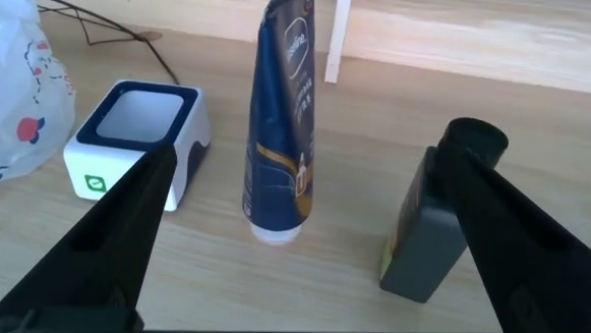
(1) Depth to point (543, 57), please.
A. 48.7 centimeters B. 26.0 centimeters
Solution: A
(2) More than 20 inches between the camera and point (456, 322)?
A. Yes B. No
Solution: B
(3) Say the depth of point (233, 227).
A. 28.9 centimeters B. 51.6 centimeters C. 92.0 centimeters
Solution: A
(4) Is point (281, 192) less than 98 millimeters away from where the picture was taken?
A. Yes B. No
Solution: B
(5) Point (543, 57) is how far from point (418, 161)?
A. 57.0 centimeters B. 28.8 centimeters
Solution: B
